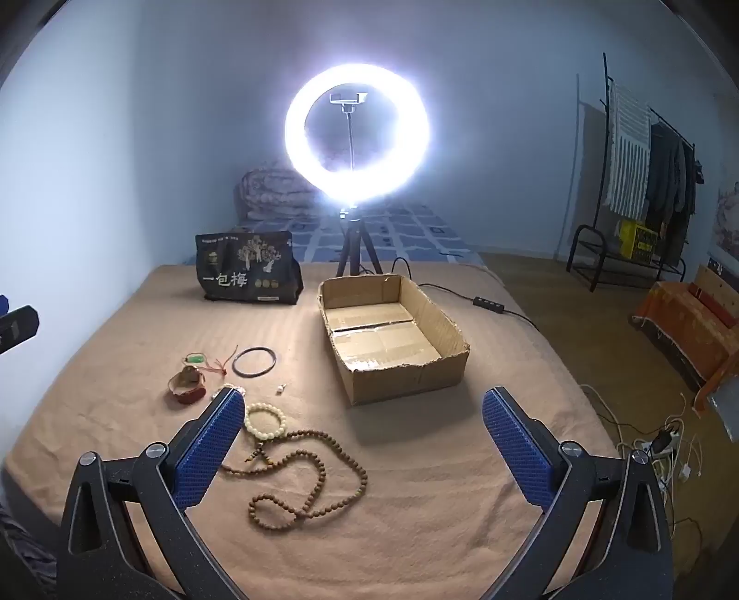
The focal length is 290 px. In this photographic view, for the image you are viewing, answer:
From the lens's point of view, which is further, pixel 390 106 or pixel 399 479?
pixel 390 106

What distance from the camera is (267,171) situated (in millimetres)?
1120

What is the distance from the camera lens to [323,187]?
497mm

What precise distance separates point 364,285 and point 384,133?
0.291m

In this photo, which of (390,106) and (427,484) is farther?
(390,106)

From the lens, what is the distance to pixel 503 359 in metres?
0.420

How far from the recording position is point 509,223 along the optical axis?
174.8 centimetres

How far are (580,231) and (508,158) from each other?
0.697 meters

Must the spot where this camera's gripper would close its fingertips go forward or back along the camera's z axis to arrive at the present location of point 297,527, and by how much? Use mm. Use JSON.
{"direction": "forward", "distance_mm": 76}

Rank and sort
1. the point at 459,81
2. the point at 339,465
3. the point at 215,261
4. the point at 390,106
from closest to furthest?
the point at 339,465 < the point at 390,106 < the point at 215,261 < the point at 459,81

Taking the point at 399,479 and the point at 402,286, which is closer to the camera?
the point at 399,479

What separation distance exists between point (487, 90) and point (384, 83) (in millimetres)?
1520

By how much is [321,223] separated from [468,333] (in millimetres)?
862

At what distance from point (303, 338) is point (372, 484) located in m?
0.274

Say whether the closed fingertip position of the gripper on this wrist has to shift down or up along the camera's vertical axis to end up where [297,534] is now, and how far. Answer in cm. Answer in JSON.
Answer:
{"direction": "down", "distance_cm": 17.8}

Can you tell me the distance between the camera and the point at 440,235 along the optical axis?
106.9 cm

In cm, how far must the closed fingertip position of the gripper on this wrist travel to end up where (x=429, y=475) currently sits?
20.6

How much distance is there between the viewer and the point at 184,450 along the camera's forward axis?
6.5 cm

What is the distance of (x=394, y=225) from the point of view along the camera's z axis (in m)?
1.167

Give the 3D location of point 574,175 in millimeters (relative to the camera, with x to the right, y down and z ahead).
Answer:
(1547, -961, 1494)

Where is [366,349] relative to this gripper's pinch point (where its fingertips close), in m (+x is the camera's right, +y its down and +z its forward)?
(0.003, 0.030, 0.309)

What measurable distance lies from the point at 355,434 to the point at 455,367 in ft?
0.491

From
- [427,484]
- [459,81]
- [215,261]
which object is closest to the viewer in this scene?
[427,484]

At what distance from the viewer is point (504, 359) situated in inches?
16.55

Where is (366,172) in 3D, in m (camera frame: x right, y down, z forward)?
(0.005, -0.241, 0.472)

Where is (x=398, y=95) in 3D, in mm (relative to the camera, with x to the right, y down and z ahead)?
(59, -357, 382)

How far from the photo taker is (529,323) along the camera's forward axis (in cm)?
51.6
